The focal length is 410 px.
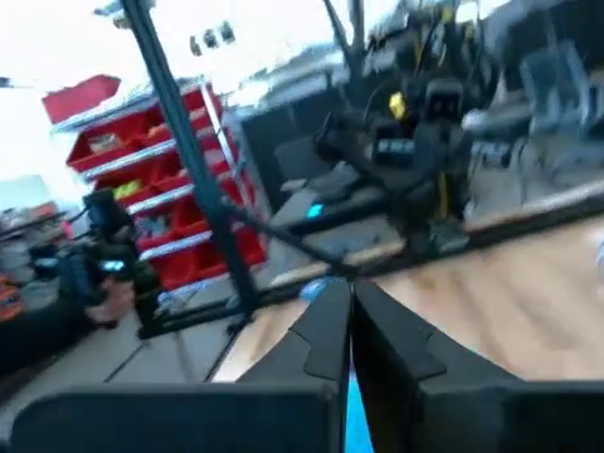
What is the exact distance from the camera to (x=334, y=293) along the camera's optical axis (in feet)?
0.300

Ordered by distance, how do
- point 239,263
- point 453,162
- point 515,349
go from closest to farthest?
1. point 515,349
2. point 453,162
3. point 239,263

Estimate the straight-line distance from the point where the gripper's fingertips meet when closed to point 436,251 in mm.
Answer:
721

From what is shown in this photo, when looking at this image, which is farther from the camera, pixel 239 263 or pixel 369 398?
pixel 239 263

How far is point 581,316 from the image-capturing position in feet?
1.561

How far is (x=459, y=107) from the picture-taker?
0.626 m

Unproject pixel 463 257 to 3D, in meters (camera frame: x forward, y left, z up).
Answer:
(0.785, -0.316, -0.060)

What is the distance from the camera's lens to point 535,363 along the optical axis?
425mm

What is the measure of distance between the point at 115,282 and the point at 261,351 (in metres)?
0.262

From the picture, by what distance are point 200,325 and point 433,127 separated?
0.621 metres

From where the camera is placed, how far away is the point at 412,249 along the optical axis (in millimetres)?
778

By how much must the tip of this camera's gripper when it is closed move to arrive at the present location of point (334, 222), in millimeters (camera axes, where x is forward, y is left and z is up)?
(789, -57, 29)

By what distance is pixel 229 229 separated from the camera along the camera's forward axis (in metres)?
0.824

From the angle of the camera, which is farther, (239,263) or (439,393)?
(239,263)

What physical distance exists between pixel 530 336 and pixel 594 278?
0.521ft

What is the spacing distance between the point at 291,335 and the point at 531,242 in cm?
79.1

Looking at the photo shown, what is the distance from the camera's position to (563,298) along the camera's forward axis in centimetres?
52.6

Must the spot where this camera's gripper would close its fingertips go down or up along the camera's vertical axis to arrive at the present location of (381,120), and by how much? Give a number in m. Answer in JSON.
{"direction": "up", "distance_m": 0.197}

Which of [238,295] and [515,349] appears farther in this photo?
[238,295]

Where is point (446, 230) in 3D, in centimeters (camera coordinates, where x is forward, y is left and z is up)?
(78.6, -28.1, -0.9)

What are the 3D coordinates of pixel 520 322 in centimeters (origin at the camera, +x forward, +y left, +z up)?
(50.9, -27.9, -12.3)

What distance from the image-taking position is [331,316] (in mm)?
78

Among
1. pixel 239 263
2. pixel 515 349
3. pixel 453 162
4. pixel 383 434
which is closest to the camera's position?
pixel 383 434

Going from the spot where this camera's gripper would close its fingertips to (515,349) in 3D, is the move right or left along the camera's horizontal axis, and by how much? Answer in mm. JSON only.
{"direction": "right", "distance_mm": 234}

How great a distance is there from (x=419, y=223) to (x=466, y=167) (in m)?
0.185

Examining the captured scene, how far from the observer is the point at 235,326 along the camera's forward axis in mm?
845

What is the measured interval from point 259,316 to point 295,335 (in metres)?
0.807
